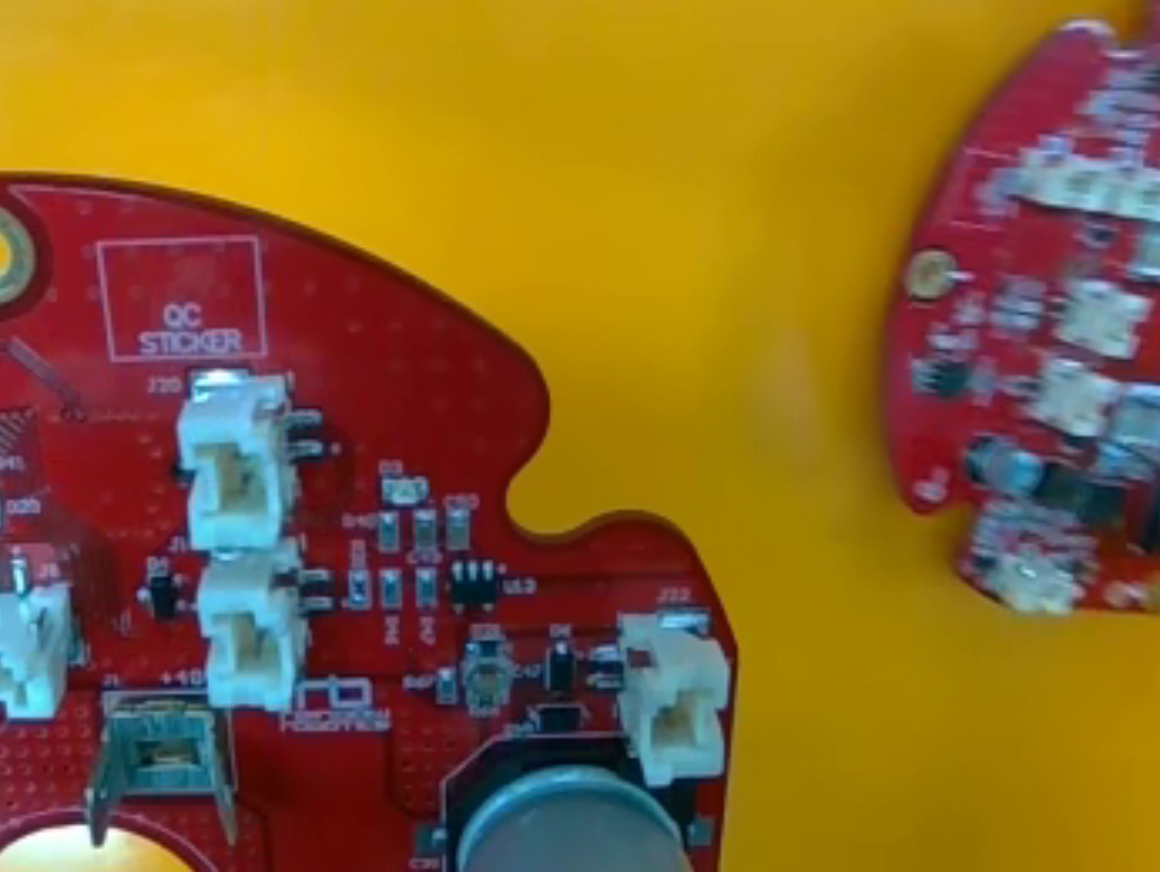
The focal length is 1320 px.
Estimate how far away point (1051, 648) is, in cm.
20.7
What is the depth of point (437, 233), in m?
0.179
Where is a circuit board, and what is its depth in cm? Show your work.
Position in the image: (1034, 347)
Edge pixels: (1059, 28), (1059, 612)
Span in the image = 612 − 28 = 584 px
Physical span ≈ 7.9 cm
Depth = focal length × physical span ÷ span in the image = 1320 × 7.9 ÷ 584 = 17.9 cm
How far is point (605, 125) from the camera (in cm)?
17.5
